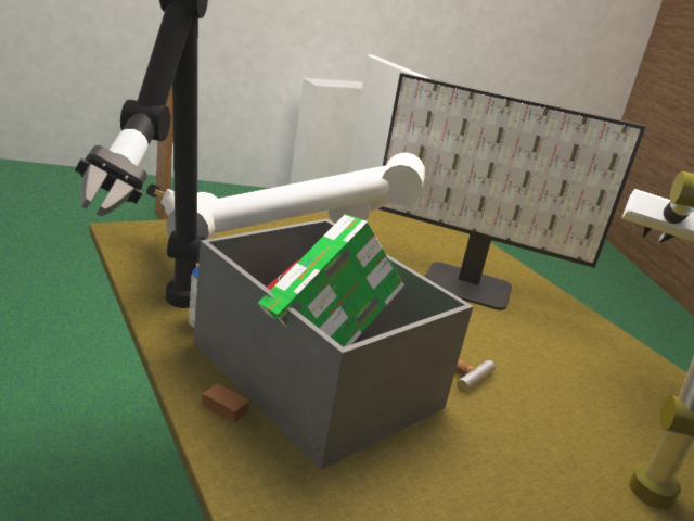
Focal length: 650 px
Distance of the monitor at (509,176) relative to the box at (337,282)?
68 centimetres
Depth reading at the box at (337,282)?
106 centimetres
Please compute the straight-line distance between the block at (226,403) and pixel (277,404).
9 centimetres
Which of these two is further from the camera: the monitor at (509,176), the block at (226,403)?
the monitor
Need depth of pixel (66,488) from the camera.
203 centimetres
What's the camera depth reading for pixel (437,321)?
106 centimetres
